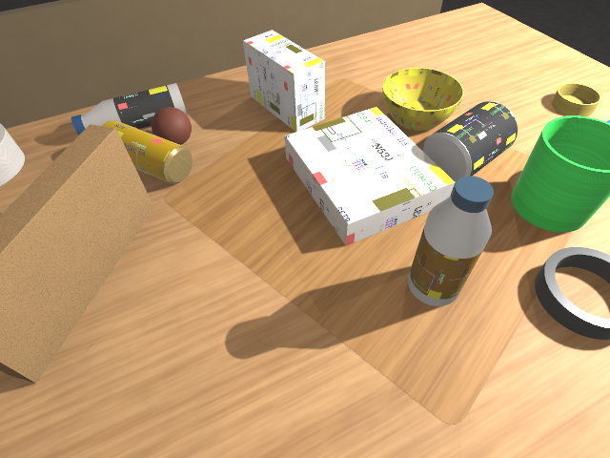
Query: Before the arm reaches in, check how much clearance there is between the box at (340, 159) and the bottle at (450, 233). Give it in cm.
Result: 6.0
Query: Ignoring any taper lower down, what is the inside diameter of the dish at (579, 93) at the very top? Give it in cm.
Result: 5.7
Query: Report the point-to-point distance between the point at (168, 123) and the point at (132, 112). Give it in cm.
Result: 8.0
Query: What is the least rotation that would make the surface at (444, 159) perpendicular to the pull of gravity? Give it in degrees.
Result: 90
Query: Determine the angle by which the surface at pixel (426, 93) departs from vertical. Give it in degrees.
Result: 32
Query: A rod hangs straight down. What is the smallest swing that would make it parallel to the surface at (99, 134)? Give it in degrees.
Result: 90
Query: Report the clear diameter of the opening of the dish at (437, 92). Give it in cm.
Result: 11.5
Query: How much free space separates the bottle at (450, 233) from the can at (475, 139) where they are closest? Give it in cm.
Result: 11.8
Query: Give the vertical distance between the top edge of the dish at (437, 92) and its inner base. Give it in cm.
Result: 4.6
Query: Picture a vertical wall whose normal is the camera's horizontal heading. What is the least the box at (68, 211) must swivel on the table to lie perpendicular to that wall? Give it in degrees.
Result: 17
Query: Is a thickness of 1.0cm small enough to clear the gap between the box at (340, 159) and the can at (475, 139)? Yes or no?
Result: no
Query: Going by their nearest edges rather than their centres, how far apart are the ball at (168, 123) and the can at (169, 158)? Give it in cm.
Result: 0.5
